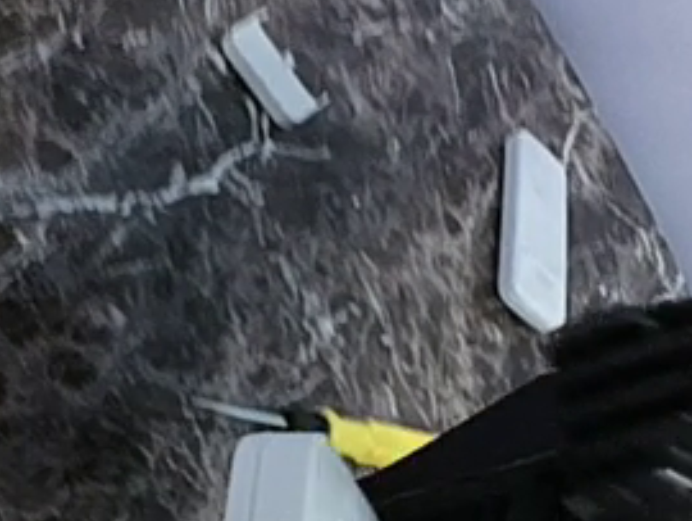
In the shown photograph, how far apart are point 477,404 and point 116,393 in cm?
21.8

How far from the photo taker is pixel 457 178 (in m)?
0.525

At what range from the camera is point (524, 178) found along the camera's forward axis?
551mm

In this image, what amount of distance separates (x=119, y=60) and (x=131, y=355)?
132mm

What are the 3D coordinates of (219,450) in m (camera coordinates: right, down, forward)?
(-0.049, 0.074, 0.335)

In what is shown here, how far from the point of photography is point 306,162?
431mm

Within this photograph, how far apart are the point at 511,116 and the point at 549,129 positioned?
0.051 m

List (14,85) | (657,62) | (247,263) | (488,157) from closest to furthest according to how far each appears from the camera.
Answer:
(14,85) < (247,263) < (488,157) < (657,62)

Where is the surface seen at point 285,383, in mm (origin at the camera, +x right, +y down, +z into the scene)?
(-26, 52, 372)

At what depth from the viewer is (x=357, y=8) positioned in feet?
1.688

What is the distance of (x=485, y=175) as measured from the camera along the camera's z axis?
551mm

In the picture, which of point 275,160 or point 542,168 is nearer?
point 275,160

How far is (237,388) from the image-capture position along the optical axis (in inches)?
13.87

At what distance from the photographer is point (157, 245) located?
0.348m

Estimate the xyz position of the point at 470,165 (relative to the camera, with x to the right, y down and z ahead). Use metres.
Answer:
(0.077, -0.059, 0.539)

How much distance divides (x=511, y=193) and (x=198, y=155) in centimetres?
23.2

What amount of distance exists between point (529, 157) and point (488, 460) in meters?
0.409

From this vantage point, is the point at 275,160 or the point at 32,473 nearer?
the point at 32,473

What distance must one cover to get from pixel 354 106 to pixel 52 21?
0.182 m

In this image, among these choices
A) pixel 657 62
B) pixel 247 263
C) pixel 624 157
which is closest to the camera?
pixel 247 263

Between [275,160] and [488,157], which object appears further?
[488,157]

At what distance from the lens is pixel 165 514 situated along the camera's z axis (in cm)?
30.7

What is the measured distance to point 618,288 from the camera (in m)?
0.637
